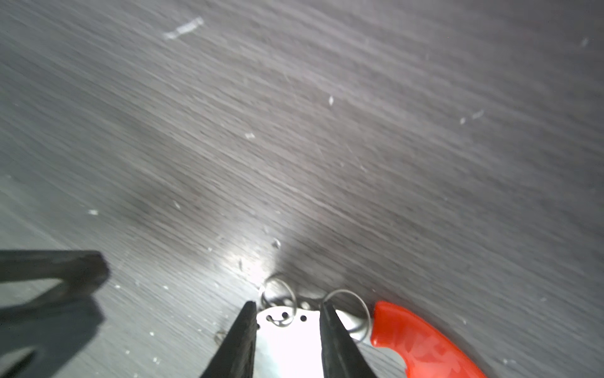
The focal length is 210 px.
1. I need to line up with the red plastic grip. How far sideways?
6.8 cm right
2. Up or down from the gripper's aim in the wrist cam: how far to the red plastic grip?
2.3 cm down
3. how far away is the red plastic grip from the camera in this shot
approximately 9.9 cm
